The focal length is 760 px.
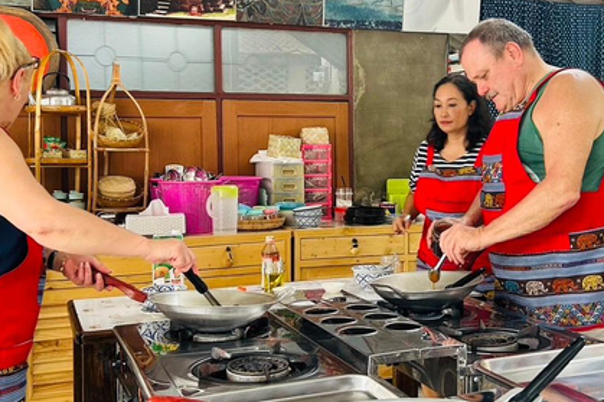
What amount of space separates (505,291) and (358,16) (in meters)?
3.58

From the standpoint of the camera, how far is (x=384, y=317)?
6.81ft

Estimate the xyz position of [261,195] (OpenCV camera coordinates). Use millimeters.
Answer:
(-272, -41, 5271)

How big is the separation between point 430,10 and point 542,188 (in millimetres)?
3783

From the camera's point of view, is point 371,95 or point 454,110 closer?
point 454,110

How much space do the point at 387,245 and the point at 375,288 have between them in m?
2.91

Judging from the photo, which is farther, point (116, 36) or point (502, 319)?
point (116, 36)

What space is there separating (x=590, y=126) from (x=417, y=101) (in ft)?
11.8

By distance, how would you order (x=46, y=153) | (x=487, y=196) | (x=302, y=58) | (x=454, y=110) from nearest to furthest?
1. (x=487, y=196)
2. (x=454, y=110)
3. (x=46, y=153)
4. (x=302, y=58)

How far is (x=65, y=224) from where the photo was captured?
185 centimetres

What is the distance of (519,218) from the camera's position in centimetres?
216

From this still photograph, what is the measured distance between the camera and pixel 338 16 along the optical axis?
5481 mm

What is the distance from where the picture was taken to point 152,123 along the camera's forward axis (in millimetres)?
5165

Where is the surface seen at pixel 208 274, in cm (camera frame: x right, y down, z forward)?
(-56, 44, 466)

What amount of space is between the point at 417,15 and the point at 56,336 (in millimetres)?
3348

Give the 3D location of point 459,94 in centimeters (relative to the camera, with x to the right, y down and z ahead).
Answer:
(78, -53, 371)

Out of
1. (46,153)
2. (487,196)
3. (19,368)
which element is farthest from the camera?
(46,153)

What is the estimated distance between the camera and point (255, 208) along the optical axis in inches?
194

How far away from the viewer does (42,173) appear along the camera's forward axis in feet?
15.8

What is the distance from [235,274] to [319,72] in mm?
1700

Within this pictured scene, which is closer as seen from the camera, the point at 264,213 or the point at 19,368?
the point at 19,368

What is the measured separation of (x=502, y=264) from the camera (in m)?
2.34

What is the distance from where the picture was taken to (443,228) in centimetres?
306
